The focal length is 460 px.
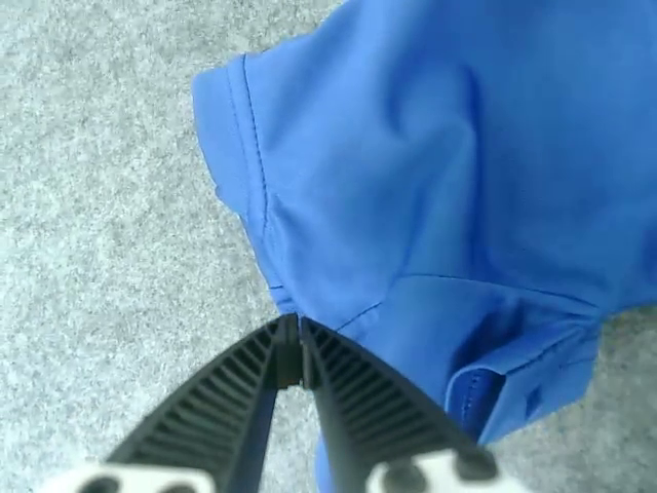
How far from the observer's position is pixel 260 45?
215mm

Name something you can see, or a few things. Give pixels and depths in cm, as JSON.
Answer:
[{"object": "blue shirt", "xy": [431, 154], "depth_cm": 17.0}]

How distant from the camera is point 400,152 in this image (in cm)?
17.1

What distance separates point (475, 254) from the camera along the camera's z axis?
0.565ft

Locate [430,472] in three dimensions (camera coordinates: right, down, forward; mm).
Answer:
(16, 36, 74)

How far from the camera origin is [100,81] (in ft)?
0.772

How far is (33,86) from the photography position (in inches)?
9.69

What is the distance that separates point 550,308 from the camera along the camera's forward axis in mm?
169

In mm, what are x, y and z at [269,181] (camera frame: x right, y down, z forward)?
(-24, -28, 198)

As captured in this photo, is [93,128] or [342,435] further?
[93,128]

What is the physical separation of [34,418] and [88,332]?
2.27 inches

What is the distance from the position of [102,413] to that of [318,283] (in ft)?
0.453

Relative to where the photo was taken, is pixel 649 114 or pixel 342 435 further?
pixel 649 114

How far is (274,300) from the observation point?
209 mm

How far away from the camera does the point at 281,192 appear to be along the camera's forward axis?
0.196 metres

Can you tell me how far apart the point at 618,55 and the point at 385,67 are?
0.087m

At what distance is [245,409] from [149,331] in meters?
0.151

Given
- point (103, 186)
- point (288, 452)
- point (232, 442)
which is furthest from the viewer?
point (103, 186)
